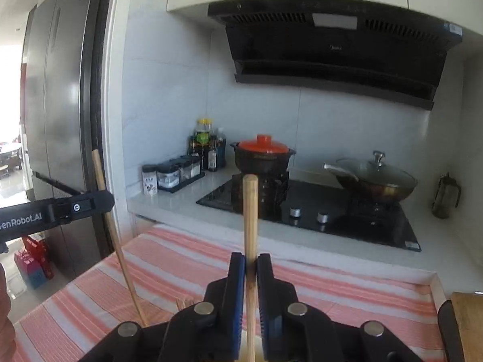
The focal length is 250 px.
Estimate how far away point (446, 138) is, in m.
0.84
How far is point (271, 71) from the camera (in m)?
0.98
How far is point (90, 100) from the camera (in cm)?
65.6
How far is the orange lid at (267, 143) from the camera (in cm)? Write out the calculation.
Actual size ≈ 17.1 cm
Endpoints: (242, 141), (287, 146)
Size in pixels = √((287 - 242)² + (146 - 141)²) = 45 px
Distance = focal length × actual size / size in pixels = 250 × 17.1 / 45 = 95.0 cm
